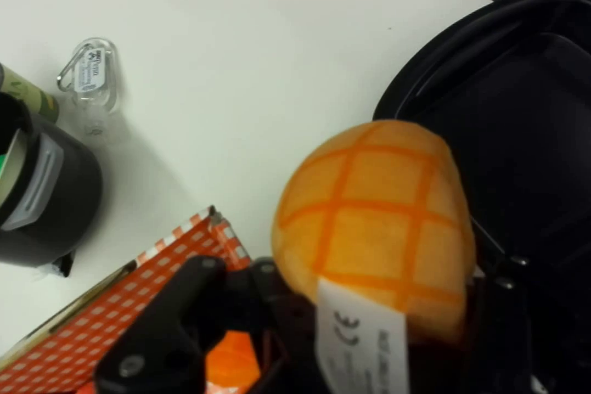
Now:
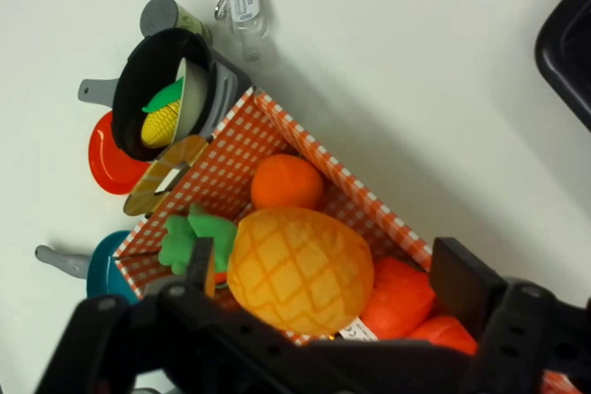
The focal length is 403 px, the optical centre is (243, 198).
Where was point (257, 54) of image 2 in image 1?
[100, 127]
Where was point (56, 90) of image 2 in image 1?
out of view
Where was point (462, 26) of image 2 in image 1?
[307, 105]
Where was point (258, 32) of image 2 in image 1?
[105, 105]
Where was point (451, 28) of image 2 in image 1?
[296, 107]
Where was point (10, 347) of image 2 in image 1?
out of view
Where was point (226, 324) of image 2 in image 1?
on the gripper
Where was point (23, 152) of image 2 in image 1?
out of view
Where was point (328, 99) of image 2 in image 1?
[179, 177]
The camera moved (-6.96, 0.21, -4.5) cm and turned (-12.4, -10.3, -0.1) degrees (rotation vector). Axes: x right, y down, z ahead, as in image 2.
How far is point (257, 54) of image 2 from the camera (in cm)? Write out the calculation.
Match in image 1: (100, 127)
Lens distortion: small
Corrected for the turn = (100, 127) rotated by (12.4, 10.3, 0.1) degrees = (172, 37)
Shift in x = 172 - 257 = -85 px
Pixels from centre = 172 - 243 = -71 px
Depth = (focal length * move right - pixels from centre * move ahead) / shift = (403 * (-6.96) - (-71) * (-4.5)) / (-85) = (-2804.88 - 319.5) / (-85) = -3124.38 / (-85) = 36.8 cm
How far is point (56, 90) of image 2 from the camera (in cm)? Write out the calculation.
Match in image 1: out of view, so can't triangulate
Depth ~ 53.2 cm
